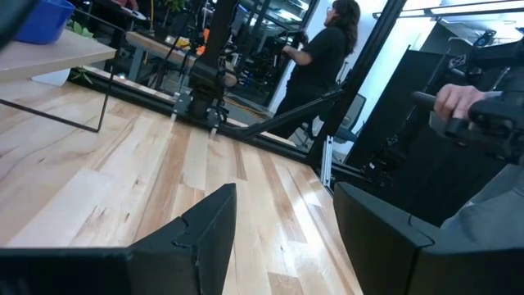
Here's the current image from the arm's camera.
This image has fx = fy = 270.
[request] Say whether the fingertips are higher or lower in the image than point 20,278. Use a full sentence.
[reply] In the image, the fingertips appear higher than point 20,278.
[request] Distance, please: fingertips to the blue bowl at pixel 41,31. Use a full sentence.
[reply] The straight-line distance between the gripper tips and the blue bowl at pixel 41,31 is 33.5 centimeters.
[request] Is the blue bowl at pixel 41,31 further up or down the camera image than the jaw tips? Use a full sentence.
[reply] In the camera image, the blue bowl at pixel 41,31 appears further up.
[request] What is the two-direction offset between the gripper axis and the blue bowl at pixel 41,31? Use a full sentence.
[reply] To center the blue bowl at pixel 41,31 on the tool axis, the gripper moves 24.9 centimeters left and 7.9 centimeters up.
